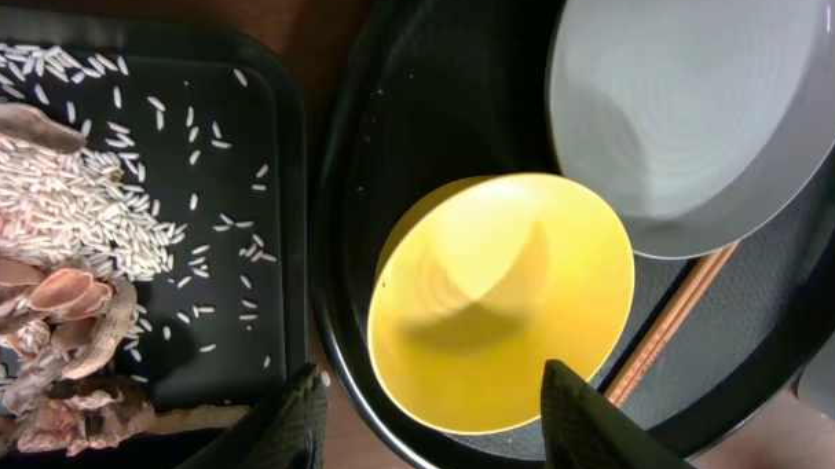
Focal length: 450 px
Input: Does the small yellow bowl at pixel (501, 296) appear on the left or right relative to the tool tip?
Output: right
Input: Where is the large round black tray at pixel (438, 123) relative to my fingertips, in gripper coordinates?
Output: right 0.1 inches, up 1.0 inches, forward 5.1 inches
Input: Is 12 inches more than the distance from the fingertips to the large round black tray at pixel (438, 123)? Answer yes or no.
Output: yes
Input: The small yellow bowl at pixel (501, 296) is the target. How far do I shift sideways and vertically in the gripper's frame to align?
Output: right 1.4 inches, down 2.4 inches
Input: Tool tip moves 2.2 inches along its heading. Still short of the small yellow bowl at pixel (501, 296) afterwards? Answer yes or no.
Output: yes
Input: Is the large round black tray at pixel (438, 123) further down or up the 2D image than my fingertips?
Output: up
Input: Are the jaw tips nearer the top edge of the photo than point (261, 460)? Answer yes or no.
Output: yes
